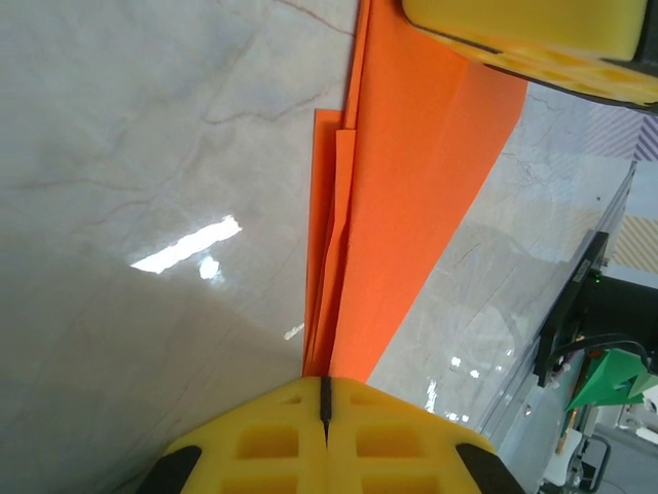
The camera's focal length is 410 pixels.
How far past the fingertips, in the pointing direction, is the orange paper sheet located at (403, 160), in inches? Tell me briefly.
Answer:
1.0 in forward.
For the next grasp on the orange paper sheet, shift left or shift right? Tell me briefly.
Answer:
Going by the photo, right.
The orange paper sheet relative to the end effector axis, up/down, as seen from the wrist camera, in inches? Tell me briefly.
Answer:
Target offset 1.9 in up.
